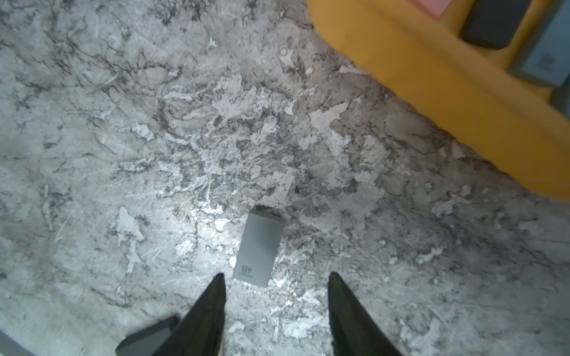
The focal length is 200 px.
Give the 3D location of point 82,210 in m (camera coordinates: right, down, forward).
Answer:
(-0.140, 0.025, 0.143)

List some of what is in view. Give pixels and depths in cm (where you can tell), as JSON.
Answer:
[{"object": "storage box", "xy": [431, 92]}, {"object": "marble table", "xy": [123, 154], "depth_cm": 14.0}]

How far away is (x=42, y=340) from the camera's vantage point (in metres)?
0.150

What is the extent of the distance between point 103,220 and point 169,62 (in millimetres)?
115

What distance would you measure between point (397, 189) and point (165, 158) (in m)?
0.163

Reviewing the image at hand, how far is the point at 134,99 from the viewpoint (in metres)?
0.138

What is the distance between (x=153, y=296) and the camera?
147 mm

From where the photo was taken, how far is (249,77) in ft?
0.445

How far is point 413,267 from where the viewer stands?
0.464ft

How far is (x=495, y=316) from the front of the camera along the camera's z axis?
0.469 feet

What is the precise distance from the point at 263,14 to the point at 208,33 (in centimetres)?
3.9

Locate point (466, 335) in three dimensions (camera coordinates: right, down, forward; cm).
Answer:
(13.6, 10.9, 14.4)

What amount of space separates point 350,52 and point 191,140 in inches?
4.55

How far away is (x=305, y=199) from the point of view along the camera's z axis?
0.140 meters

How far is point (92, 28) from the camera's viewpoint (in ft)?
0.445

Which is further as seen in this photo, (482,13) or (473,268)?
(473,268)
